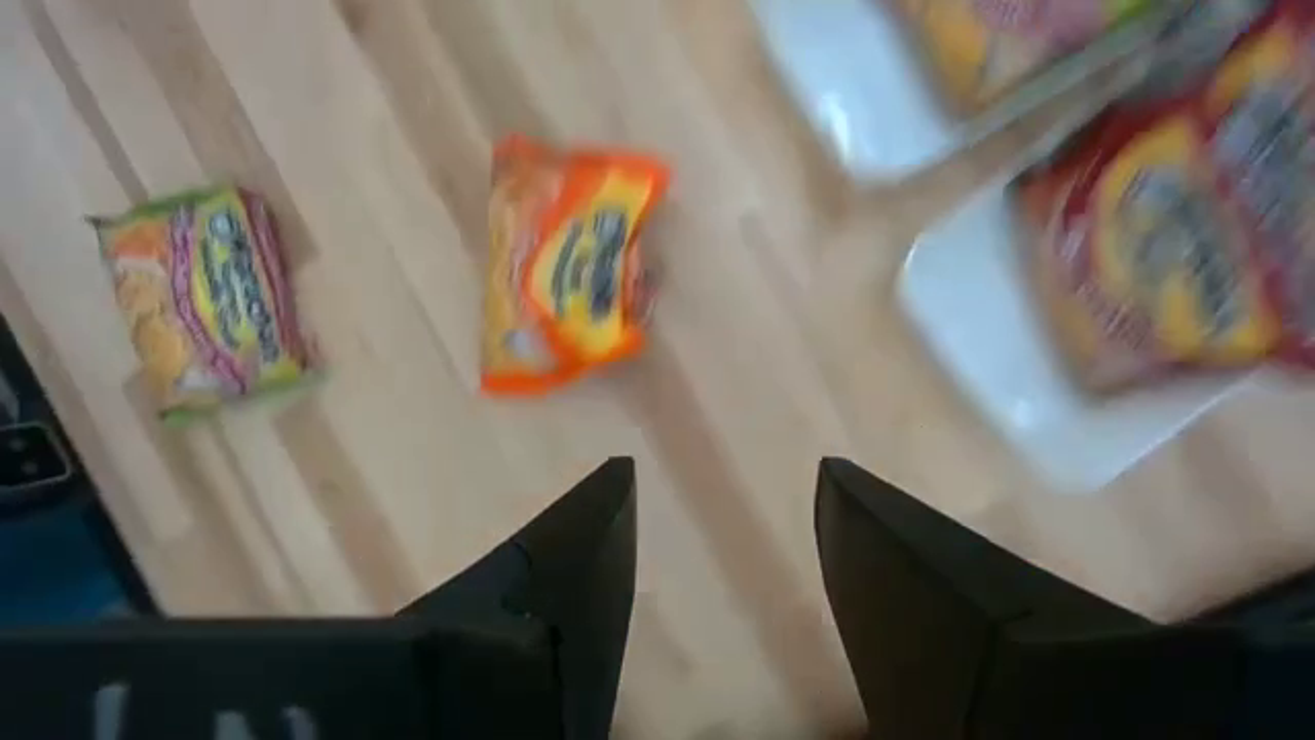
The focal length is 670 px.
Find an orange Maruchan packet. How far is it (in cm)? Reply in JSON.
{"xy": [568, 288], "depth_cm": 36.4}
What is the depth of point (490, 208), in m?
0.38
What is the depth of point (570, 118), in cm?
40.1
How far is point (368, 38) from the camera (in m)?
0.41
